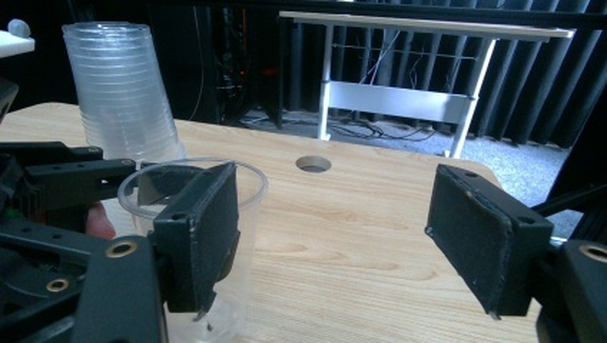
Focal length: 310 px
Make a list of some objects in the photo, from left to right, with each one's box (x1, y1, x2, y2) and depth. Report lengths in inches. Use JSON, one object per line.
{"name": "stack of plastic cups", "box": [63, 21, 185, 161], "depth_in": 8.0}
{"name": "clear plastic cup", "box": [63, 21, 150, 43], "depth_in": 7.6}
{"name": "clear plastic cup", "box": [64, 36, 153, 50], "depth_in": 7.4}
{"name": "clear plastic cup", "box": [66, 40, 152, 57], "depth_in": 7.4}
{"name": "clear plastic cup", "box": [69, 50, 152, 66], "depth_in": 7.5}
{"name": "clear plastic cup", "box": [72, 61, 155, 74], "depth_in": 8.1}
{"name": "clear plastic cup", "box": [76, 77, 159, 94], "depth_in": 8.2}
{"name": "clear plastic cup", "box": [77, 70, 155, 84], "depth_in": 7.6}
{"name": "clear plastic cup", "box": [77, 84, 166, 106], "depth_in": 8.5}
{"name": "clear plastic cup", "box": [80, 101, 172, 137], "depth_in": 8.1}
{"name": "clear plastic cup", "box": [82, 93, 162, 114], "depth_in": 8.2}
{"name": "white desk", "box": [279, 11, 574, 159], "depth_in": 62.8}

